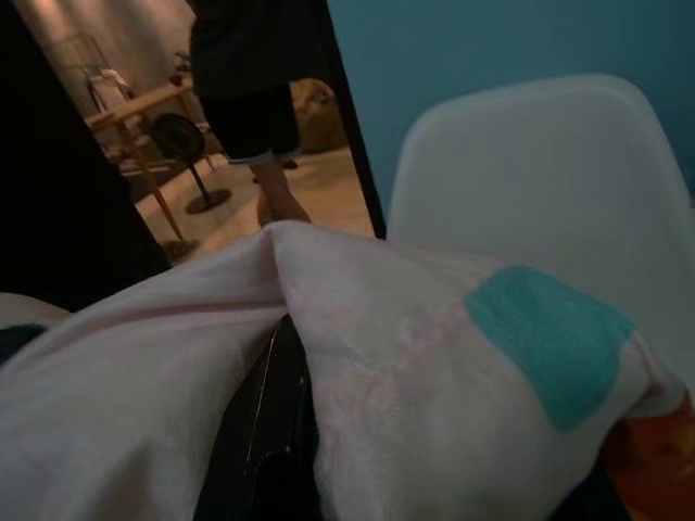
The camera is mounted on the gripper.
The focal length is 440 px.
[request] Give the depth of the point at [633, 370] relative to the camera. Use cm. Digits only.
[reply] 6.6
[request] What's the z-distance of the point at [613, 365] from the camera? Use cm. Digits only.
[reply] 6.5
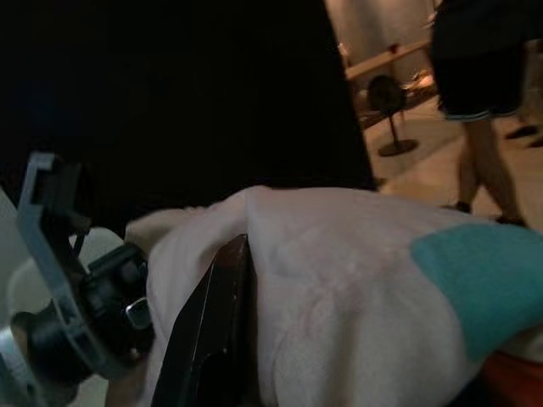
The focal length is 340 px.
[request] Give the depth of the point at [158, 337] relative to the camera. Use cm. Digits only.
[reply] 12.0
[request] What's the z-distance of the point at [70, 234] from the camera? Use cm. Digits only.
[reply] 18.3
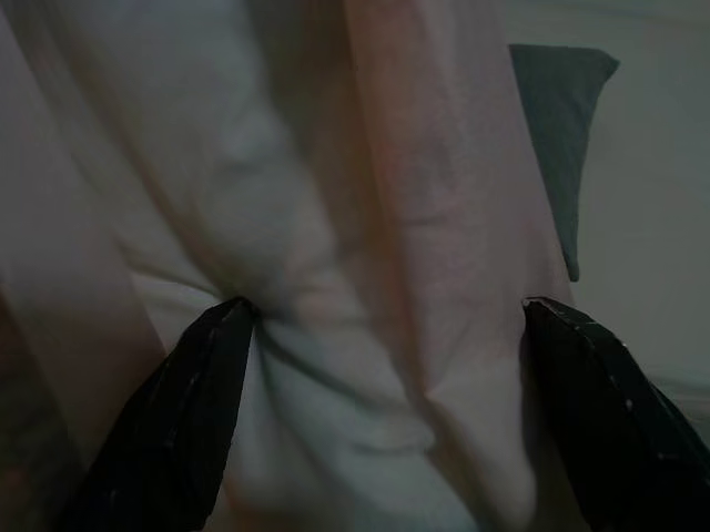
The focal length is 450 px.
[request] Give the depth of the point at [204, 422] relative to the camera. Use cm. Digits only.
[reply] 7.9
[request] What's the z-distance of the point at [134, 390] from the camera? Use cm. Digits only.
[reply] 8.7
